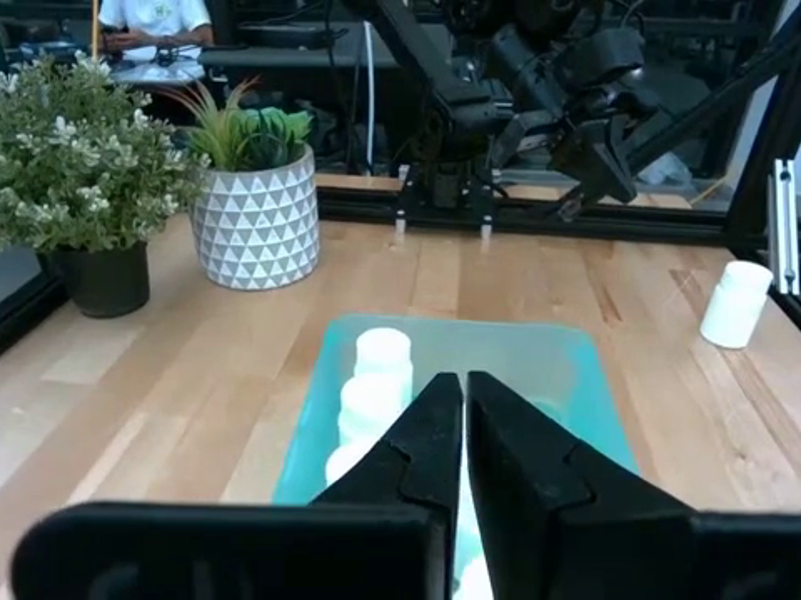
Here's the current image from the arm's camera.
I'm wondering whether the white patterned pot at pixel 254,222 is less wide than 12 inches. Yes.
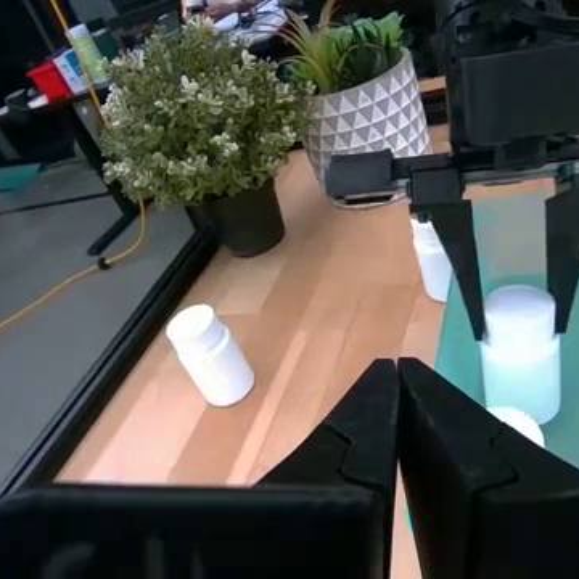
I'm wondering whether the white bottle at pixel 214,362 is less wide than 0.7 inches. No.
